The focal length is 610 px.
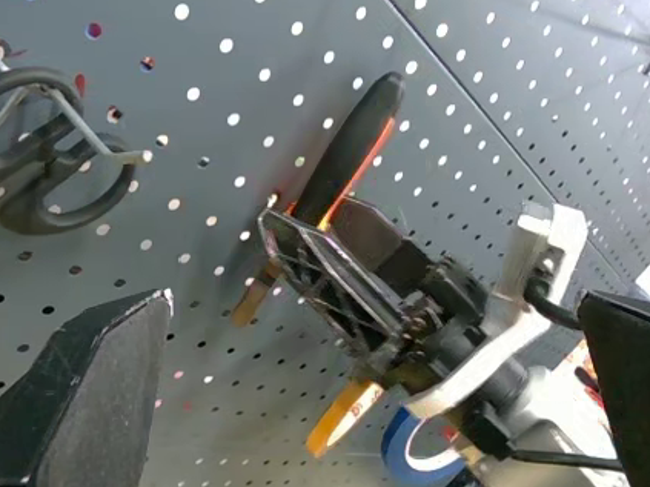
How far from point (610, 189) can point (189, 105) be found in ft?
1.470

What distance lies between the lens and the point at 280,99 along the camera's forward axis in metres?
0.283

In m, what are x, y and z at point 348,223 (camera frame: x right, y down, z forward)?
(0.012, -0.010, 0.328)

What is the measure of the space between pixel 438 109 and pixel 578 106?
0.155 metres

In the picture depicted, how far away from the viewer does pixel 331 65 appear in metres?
0.289

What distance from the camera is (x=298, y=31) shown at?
0.268 metres

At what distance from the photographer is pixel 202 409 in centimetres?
39.6

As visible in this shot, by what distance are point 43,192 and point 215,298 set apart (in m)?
0.121

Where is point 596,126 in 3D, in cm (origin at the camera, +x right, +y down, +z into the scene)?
(21.4, -9.2, 48.3)

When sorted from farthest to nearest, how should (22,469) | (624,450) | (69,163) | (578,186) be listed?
(578,186) > (69,163) > (624,450) > (22,469)

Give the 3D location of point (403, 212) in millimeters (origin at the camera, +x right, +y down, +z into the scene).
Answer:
(51, -20, 398)

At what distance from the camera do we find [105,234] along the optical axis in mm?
271

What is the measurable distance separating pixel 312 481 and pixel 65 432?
1.737 feet

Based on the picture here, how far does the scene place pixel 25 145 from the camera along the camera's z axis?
219 millimetres

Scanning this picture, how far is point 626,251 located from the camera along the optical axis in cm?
68.8

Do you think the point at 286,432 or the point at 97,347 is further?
the point at 286,432

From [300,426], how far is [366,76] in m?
0.296

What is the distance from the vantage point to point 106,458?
0.076 metres

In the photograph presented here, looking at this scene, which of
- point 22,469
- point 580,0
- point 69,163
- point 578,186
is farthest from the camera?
point 578,186

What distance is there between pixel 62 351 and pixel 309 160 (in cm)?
24.8

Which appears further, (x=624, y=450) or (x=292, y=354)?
(x=292, y=354)

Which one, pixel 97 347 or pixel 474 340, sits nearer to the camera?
pixel 97 347

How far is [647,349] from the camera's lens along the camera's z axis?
0.085 metres
